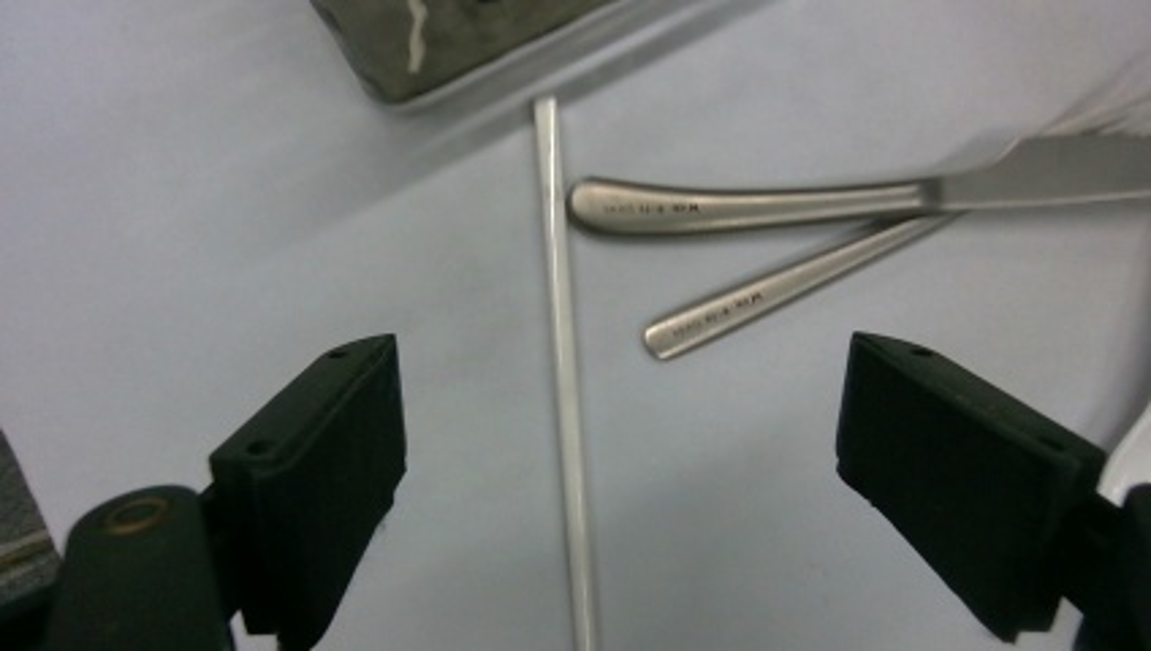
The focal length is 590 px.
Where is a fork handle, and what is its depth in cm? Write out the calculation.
Location: (620, 210)
Edges: (571, 207), (932, 210)
Span in the image = √((932 − 571)² + (210 − 207)²) = 361 px
Real span ≈ 11.3 cm
Depth = focal length × real span ÷ span in the image = 590 × 11.3 ÷ 361 = 18.5 cm
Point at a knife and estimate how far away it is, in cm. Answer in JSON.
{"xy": [1057, 169], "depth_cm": 17.9}
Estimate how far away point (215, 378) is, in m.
0.176
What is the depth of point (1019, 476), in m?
0.067
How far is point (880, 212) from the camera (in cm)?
18.6
